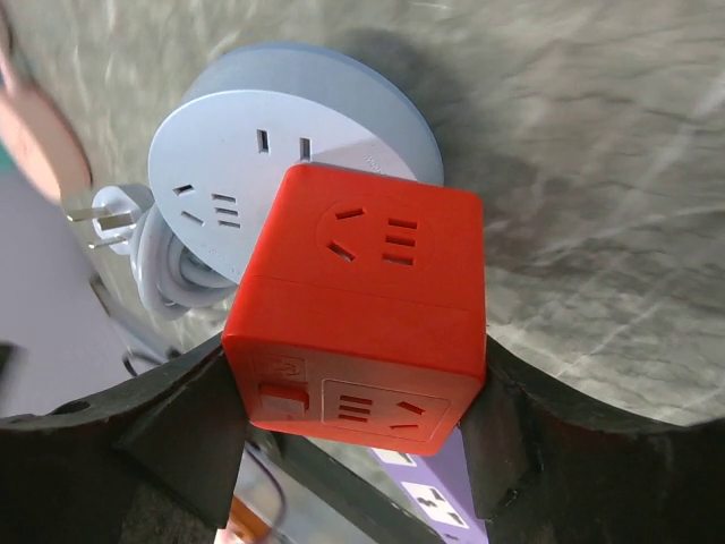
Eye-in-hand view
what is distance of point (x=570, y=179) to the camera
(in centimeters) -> That's 13.8 cm.
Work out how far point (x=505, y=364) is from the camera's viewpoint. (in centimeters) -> 9.9 cm, roughly.
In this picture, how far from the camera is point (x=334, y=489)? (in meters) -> I'd say 0.469 m.
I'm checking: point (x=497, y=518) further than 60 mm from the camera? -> yes
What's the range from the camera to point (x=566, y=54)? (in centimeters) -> Its depth is about 11.9 cm.
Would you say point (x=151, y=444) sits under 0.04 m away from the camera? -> no
